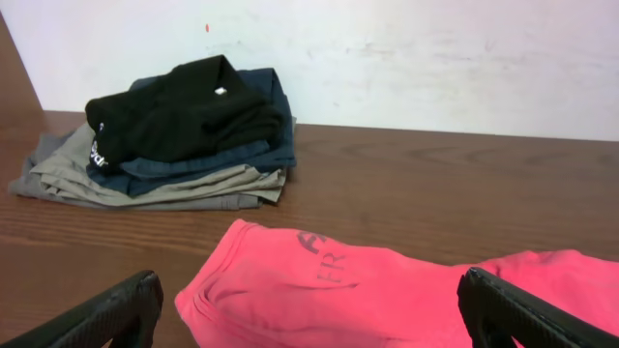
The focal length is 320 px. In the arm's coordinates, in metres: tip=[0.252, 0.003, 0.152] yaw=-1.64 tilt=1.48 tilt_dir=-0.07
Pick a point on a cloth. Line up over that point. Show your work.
Cloth: at (387, 300)
Spot straight below the gripper: below the image
Offset right in the image ≈ 0.080 m
Offset up in the image ≈ 0.119 m
Image right, in the arm's axes = (cos(yaw), sin(yaw)) = (cos(-1.64), sin(-1.64)) = (-0.069, -0.998)
Image up, in the arm's axes = (-sin(yaw), cos(yaw)) = (0.998, -0.069)
Move = offset right * image right + offset up * image up = 0.080 * (-0.069, -0.998) + 0.119 * (0.998, -0.069) = (0.113, -0.088) m
Goal = tip + move = (0.252, 0.003) + (0.113, -0.088) = (0.365, -0.085) m
Distance to move = sqrt(0.113^2 + (-0.088)^2) = 0.143 m
Lined up already (within 0.02 m)? 0.143 >= 0.02, so no
